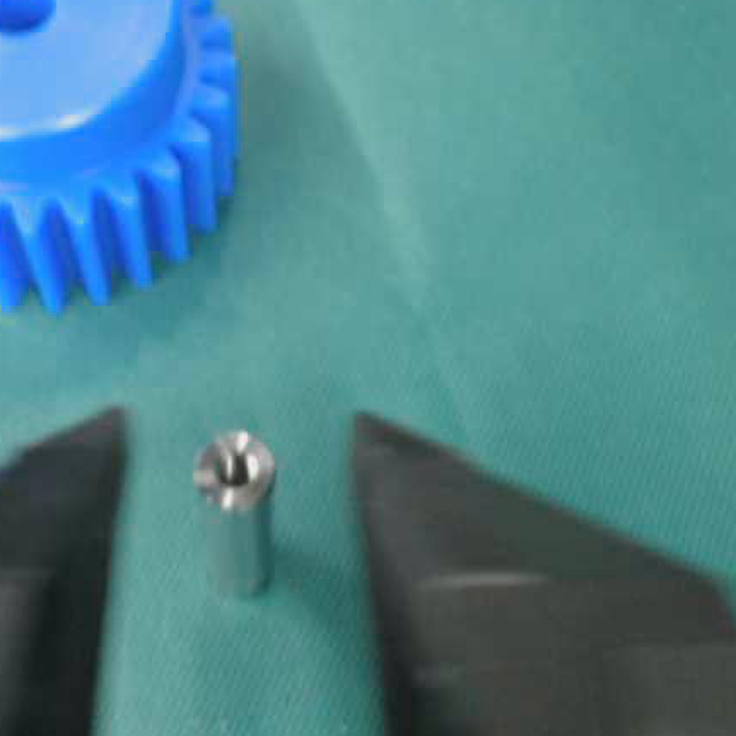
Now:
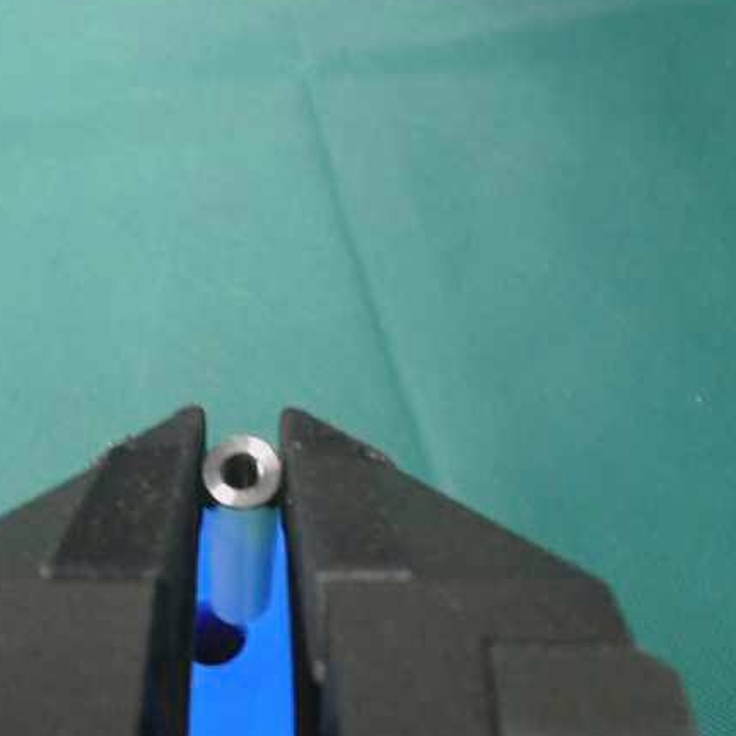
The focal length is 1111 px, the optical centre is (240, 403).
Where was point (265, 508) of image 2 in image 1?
moved
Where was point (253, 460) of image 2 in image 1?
moved
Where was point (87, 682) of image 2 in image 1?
on the gripper
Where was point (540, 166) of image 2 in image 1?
out of view
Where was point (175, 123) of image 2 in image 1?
out of view
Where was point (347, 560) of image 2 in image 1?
on the gripper
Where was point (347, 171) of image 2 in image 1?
out of view
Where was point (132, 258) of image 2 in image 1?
out of view
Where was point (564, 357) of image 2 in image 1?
out of view
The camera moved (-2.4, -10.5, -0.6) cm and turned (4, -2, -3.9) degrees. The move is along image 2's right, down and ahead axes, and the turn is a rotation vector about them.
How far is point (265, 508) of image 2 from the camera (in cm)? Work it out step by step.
Match in image 1: it moved, so can't triangulate
Estimated depth ≈ 13.7 cm
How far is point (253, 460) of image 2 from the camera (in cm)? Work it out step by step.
Match in image 1: it moved, so can't triangulate
Estimated depth ≈ 13.8 cm
